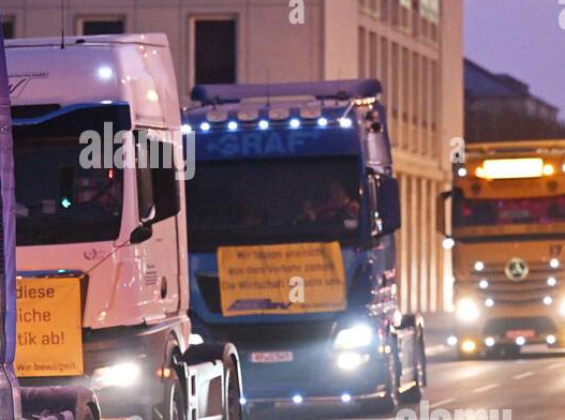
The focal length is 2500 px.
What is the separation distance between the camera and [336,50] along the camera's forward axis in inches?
2655

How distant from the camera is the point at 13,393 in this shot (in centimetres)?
1371

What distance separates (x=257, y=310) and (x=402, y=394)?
14.9ft

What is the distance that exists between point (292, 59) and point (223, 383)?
44.2 meters

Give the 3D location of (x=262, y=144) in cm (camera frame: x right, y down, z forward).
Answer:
(-22, -72, 2725)

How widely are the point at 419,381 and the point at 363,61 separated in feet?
136

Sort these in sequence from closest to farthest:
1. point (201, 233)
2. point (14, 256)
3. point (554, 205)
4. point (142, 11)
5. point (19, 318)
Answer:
point (14, 256), point (19, 318), point (201, 233), point (554, 205), point (142, 11)

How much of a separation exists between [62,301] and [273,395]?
933cm

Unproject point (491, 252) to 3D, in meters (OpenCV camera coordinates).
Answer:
(3.60, 0.73, 43.41)

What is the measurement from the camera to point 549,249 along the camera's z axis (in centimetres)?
4340

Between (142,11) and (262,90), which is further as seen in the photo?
(142,11)

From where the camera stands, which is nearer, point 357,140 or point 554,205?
point 357,140

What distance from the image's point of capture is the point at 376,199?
27.5m

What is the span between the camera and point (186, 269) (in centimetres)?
2072

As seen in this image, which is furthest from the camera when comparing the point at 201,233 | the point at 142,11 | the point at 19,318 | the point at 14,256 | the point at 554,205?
the point at 142,11

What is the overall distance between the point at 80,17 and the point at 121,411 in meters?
46.9

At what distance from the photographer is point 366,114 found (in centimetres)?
2793

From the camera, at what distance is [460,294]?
43.8 metres

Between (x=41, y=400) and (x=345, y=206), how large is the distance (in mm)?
12761

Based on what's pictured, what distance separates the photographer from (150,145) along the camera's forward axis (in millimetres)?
19128

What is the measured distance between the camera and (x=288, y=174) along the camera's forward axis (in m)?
27.2

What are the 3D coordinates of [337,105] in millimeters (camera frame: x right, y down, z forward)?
(600, -1149, 27546)

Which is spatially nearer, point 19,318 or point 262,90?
point 19,318
